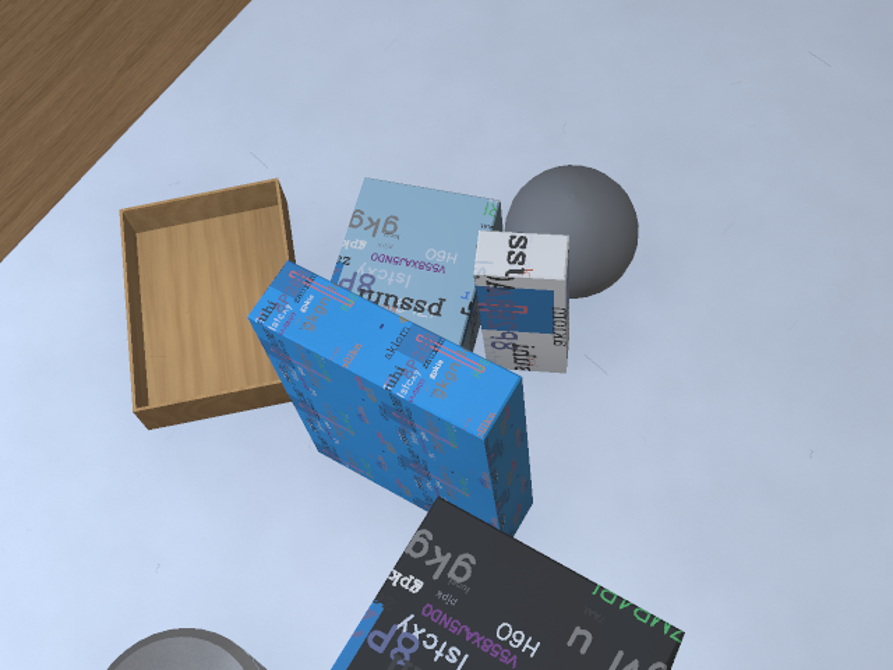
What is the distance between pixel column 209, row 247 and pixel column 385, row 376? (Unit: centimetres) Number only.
23.3
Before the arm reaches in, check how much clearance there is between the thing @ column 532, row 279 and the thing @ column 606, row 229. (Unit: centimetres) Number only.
0.7
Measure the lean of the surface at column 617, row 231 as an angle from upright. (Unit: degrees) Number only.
40
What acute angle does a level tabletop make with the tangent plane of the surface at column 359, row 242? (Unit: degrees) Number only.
0
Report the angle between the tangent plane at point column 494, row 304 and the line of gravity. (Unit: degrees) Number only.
0
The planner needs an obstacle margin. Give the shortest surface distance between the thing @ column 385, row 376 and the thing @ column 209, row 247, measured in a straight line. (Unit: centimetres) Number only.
1.7
